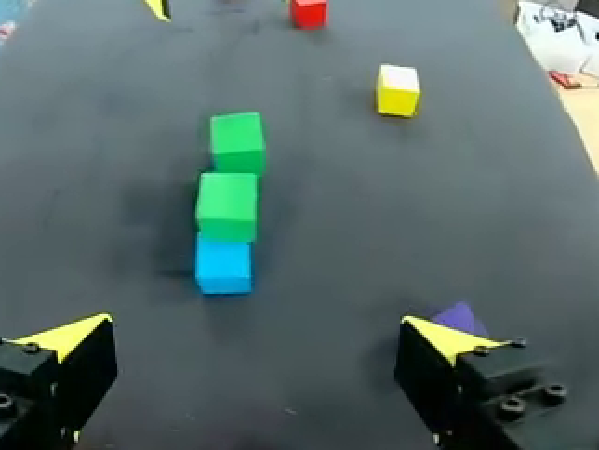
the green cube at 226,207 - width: 3 centimeters.
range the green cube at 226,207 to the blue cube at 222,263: 4 centimeters.
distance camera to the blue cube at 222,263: 22 centimeters.
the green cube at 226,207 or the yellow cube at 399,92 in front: The green cube.
